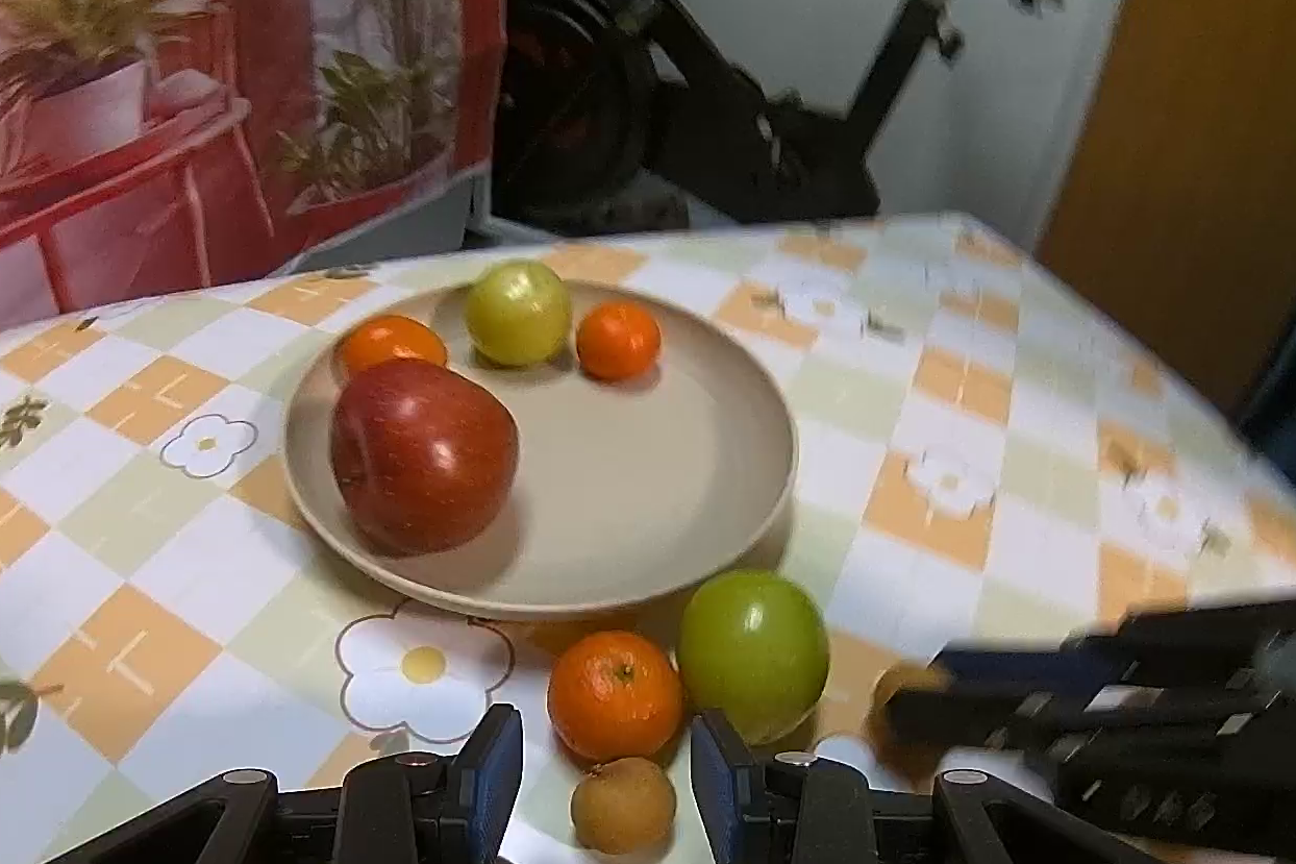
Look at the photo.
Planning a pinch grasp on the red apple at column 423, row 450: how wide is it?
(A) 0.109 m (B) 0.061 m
B

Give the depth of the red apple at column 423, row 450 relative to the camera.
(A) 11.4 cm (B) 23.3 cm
B

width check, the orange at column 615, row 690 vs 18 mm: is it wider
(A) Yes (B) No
A

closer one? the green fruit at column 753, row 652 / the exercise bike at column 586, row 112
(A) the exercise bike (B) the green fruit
B

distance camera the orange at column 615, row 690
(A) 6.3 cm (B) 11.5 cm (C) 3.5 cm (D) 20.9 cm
D

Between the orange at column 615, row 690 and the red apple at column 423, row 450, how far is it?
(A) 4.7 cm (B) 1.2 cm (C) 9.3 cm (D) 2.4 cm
C

